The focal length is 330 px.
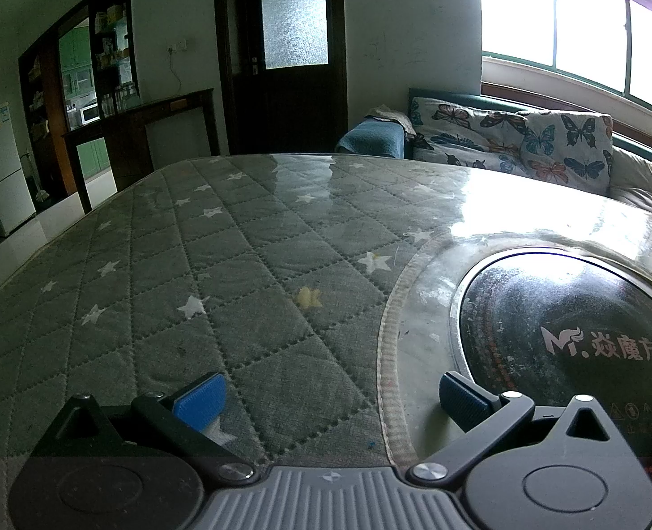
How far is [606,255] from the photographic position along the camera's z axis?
0.837 feet

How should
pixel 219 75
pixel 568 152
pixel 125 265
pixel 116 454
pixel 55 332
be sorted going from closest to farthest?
pixel 116 454 < pixel 55 332 < pixel 125 265 < pixel 568 152 < pixel 219 75

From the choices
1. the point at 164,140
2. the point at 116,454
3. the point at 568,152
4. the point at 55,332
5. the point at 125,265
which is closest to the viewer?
the point at 116,454

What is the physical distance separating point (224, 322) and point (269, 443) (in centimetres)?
8.8

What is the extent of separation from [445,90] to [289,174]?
1.676 meters

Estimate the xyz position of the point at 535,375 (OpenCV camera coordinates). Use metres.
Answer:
(0.118, 0.060, 0.152)

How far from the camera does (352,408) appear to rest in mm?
143

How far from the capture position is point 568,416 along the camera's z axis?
69 millimetres

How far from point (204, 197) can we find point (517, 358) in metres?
0.368

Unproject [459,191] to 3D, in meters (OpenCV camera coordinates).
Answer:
(0.158, -0.090, 0.369)

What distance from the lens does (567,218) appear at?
1.046ft

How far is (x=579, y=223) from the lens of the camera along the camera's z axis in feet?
1.015

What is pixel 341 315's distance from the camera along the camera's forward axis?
19.7 centimetres

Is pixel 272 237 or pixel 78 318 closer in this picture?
pixel 78 318

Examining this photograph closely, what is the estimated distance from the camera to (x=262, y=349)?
0.177 m

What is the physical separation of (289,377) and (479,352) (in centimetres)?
10.7

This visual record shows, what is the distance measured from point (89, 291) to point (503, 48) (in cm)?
282.1

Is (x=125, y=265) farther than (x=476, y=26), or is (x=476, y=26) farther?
(x=476, y=26)

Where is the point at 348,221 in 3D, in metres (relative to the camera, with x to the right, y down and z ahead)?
(0.021, -0.039, 0.302)

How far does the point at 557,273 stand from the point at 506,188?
0.638ft

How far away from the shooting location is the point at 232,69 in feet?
6.451

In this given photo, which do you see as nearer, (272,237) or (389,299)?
(389,299)

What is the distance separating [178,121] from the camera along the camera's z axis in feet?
7.129
